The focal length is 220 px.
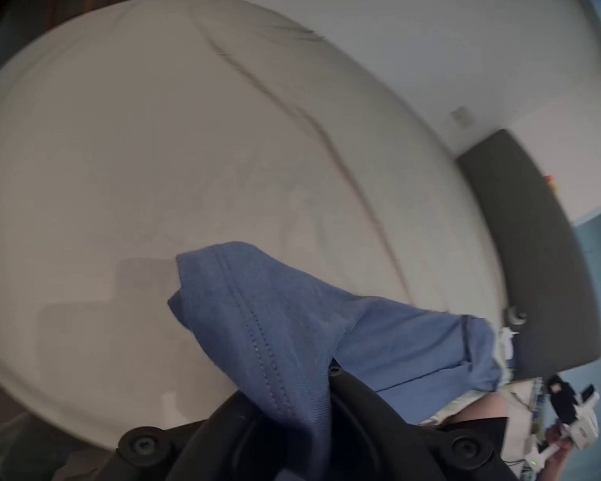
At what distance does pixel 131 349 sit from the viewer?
0.380 feet

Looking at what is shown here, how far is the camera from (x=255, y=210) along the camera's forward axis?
22.1 cm

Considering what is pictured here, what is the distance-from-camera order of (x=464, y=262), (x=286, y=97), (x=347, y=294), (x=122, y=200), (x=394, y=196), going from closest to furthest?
1. (x=122, y=200)
2. (x=347, y=294)
3. (x=286, y=97)
4. (x=394, y=196)
5. (x=464, y=262)

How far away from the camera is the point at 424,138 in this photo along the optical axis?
85.7 cm

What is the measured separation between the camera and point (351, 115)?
0.47 m

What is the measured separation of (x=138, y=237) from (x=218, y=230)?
0.07m

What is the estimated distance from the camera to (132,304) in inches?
5.11

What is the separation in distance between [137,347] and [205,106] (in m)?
0.28

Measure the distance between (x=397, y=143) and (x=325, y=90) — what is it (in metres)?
0.26

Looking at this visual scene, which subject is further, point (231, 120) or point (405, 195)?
point (405, 195)

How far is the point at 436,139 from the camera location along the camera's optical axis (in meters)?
1.14

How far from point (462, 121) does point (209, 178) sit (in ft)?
5.38

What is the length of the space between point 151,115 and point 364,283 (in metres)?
0.33

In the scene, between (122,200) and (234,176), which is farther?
(234,176)

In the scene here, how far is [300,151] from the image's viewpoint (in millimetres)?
299

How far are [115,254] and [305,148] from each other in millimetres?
272

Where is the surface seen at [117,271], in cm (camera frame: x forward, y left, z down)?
(13.2, 14.1, 2.0)

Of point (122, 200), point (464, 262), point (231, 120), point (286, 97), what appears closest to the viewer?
point (122, 200)

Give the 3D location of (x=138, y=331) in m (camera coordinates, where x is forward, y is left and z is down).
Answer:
(0.124, 0.119, 0.064)

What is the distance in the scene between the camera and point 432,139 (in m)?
1.01

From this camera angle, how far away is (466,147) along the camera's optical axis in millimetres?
1229

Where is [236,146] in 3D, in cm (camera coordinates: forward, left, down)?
(24.3, 7.6, -11.3)

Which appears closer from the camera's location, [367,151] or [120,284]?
[120,284]
